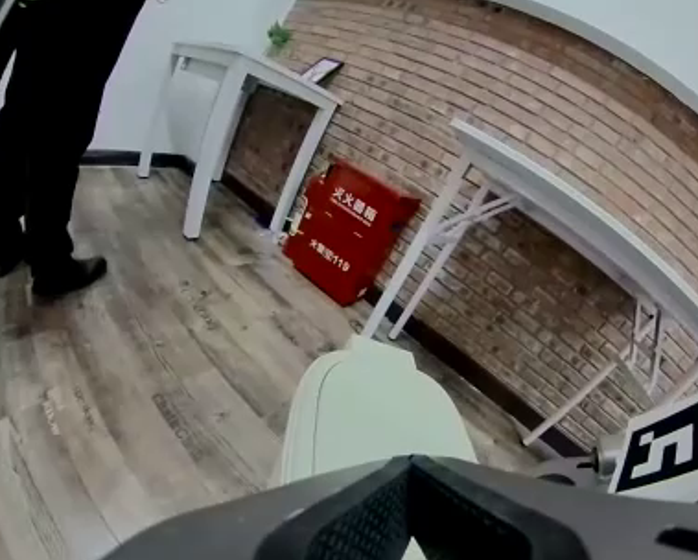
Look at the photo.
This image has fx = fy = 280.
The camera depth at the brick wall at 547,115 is 79.8 cm.
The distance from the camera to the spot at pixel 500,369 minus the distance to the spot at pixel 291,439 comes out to 77.4 cm.
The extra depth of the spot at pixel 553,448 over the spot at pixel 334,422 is 61.1 cm.
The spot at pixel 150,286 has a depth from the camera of 83.8 cm.
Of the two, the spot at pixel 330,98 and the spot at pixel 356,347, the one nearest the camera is the spot at pixel 356,347.
